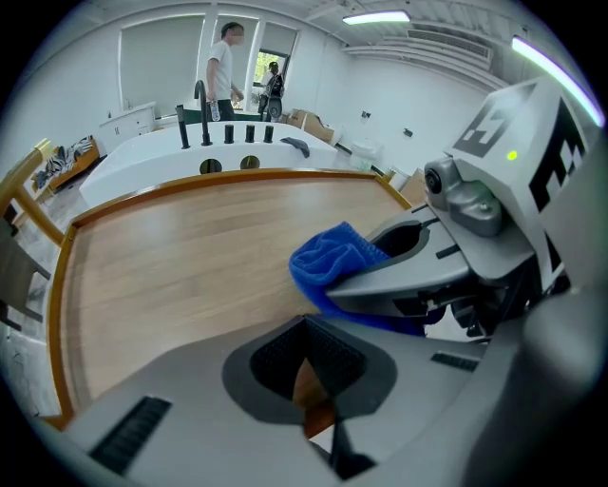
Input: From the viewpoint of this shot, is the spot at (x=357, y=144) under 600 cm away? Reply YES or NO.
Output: YES
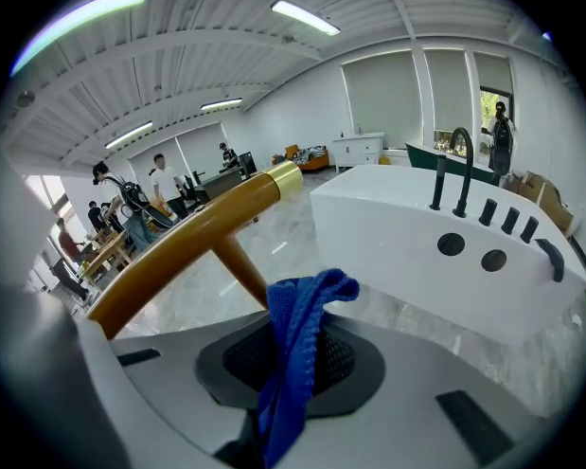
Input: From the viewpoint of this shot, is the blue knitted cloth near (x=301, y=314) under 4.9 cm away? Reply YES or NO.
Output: NO
